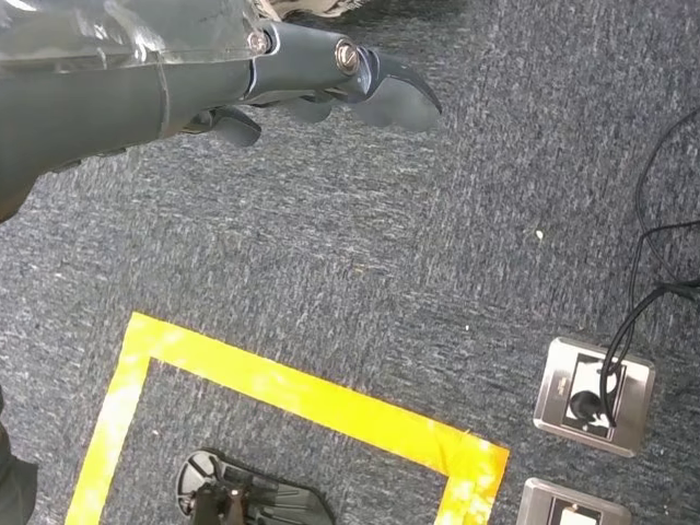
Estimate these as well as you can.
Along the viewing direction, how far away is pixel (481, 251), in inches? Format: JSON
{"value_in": 25.3}
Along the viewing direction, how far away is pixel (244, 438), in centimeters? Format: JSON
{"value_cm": 67.9}
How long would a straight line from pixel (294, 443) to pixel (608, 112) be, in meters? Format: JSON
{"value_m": 0.618}
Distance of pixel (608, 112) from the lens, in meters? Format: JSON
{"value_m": 0.638}
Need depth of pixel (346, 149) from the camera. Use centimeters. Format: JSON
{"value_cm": 70.7}
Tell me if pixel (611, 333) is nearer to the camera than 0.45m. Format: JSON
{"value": false}
